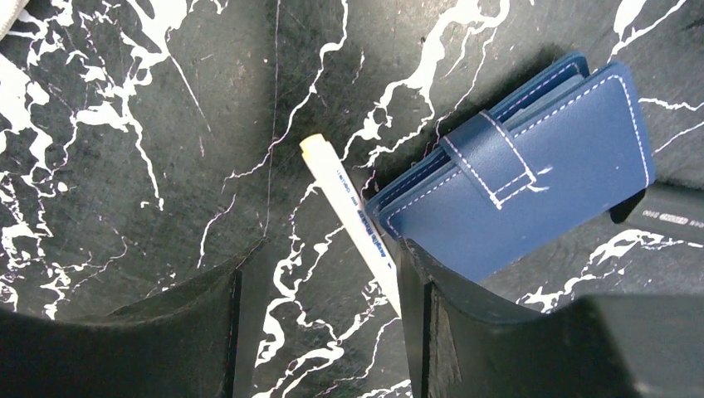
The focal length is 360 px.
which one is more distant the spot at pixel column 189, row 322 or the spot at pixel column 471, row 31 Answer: spot at pixel column 471, row 31
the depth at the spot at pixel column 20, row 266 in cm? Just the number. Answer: 18.8
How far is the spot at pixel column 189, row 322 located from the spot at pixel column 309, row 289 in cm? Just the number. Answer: 14.0
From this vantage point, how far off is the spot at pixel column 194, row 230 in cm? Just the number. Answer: 18.0
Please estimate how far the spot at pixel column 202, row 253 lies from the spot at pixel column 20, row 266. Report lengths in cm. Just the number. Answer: 9.7
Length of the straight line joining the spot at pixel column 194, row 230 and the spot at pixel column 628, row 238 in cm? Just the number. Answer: 22.9
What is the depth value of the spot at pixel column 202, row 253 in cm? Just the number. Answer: 18.7
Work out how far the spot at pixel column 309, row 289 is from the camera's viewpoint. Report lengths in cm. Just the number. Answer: 20.5
